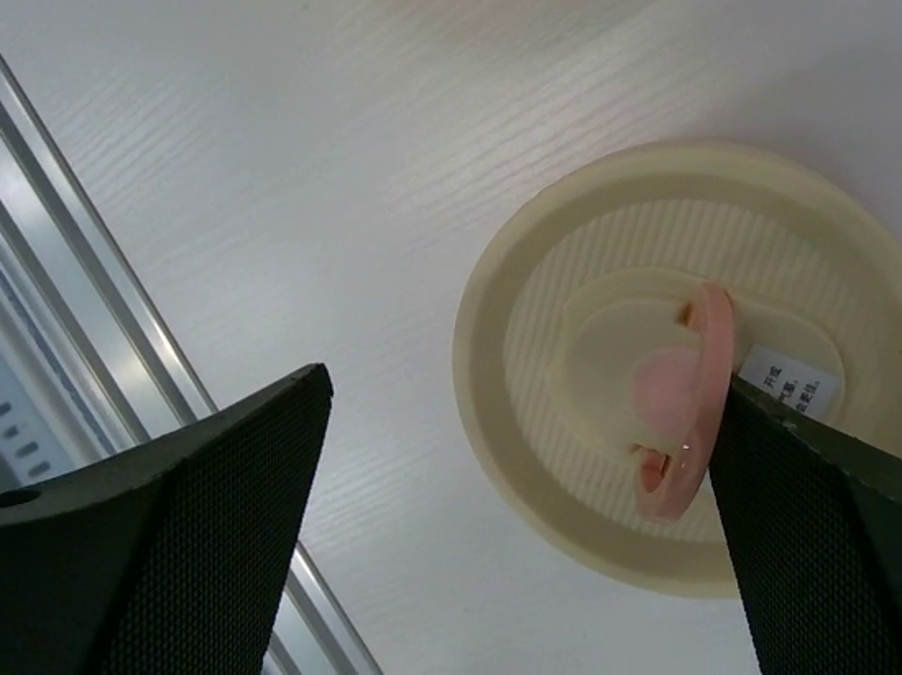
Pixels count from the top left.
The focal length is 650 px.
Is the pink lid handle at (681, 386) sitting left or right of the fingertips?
right
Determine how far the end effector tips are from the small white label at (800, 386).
approximately 7 centimeters
